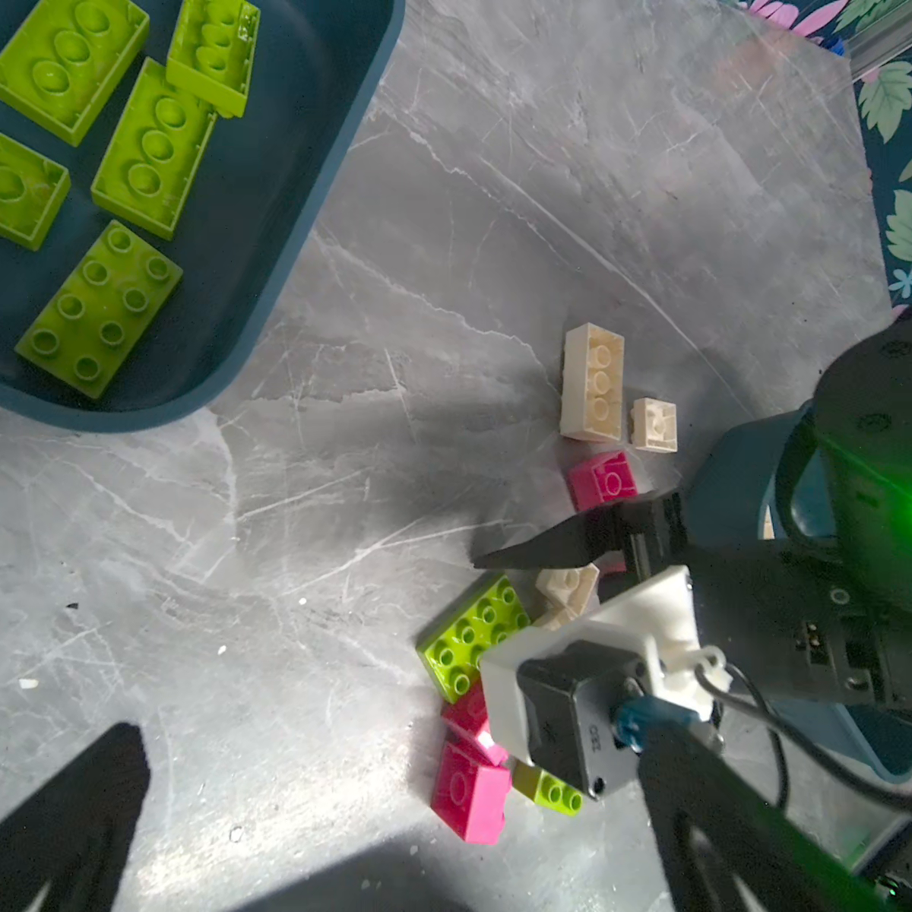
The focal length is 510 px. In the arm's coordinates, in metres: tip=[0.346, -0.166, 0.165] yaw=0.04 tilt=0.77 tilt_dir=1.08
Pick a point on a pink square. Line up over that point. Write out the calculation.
Pink square: at (471, 786)
Where the gripper would land: (246, 640)
Offset right in the image: about 0.106 m
Offset up in the image: about -0.068 m
Image right, in the arm's axes = (cos(yaw), sin(yaw)) = (cos(0.04), sin(0.04)) = (0.999, 0.040)
Image up, in the arm's axes = (-sin(yaw), cos(yaw)) = (-0.040, 0.999)
Move = offset right * image right + offset up * image up = 0.106 * (0.999, 0.040) + (-0.068) * (-0.040, 0.999) = (0.109, -0.064) m
New position = tip + move = (0.346, -0.166) + (0.109, -0.064) = (0.455, -0.230) m
Distance to move = sqrt(0.109^2 + (-0.064)^2) = 0.126 m
Already lined up (within 0.02 m)? 0.126 >= 0.02, so no
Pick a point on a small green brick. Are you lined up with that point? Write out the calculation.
Small green brick: at (451, 650)
Where the gripper would land: (246, 640)
Offset right in the image: about 0.103 m
Offset up in the image: about -0.011 m
Image right, in the arm's axes = (cos(yaw), sin(yaw)) = (cos(0.04), sin(0.04)) = (0.999, 0.040)
Image up, in the arm's axes = (-sin(yaw), cos(yaw)) = (-0.040, 0.999)
Move = offset right * image right + offset up * image up = 0.103 * (0.999, 0.040) + (-0.011) * (-0.040, 0.999) = (0.103, -0.007) m
New position = tip + move = (0.346, -0.166) + (0.103, -0.007) = (0.449, -0.173) m
Distance to move = sqrt(0.103^2 + (-0.007)^2) = 0.103 m
Lined up (within 0.02 m)? 0.103 >= 0.02, so no
